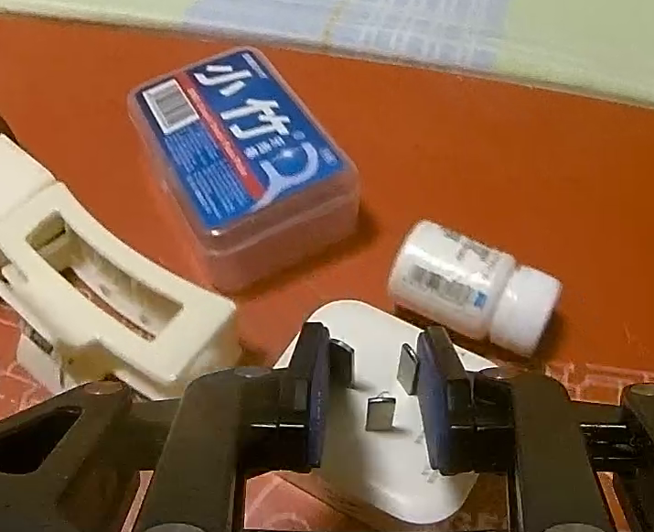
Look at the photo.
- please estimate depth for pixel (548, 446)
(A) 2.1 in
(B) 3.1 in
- (B)
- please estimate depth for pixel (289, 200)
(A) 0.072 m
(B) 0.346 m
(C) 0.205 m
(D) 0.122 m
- (C)
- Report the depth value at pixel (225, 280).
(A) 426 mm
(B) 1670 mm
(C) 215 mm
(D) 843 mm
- (C)
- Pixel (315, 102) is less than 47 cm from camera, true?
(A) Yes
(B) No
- (A)
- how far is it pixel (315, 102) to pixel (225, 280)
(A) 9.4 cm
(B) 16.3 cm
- (A)
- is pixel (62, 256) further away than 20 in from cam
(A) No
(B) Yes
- (A)
